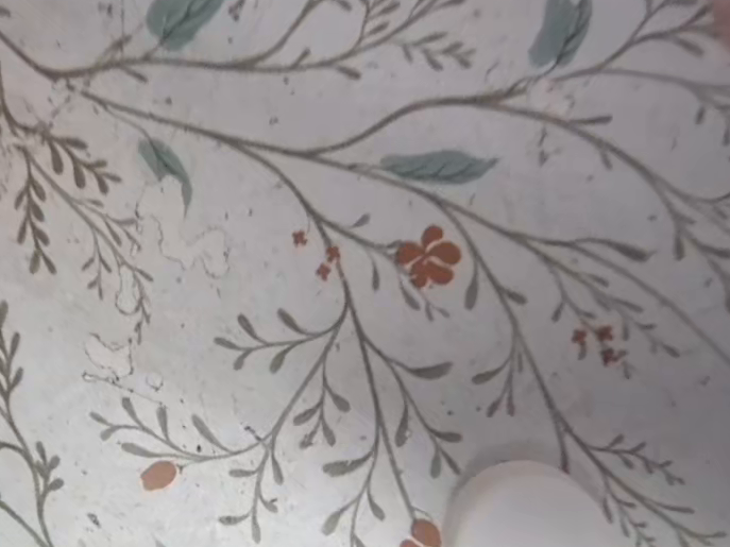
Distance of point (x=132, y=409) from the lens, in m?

About 0.189 m.

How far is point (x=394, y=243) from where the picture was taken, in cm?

19.5 cm, roughly.

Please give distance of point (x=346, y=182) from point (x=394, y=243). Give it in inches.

They're about 0.8 in apart.

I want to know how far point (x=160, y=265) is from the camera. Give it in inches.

That's 7.5 in.

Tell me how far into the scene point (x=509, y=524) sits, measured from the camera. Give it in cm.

Roughly 18.0 cm.

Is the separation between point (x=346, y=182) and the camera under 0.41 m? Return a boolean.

true

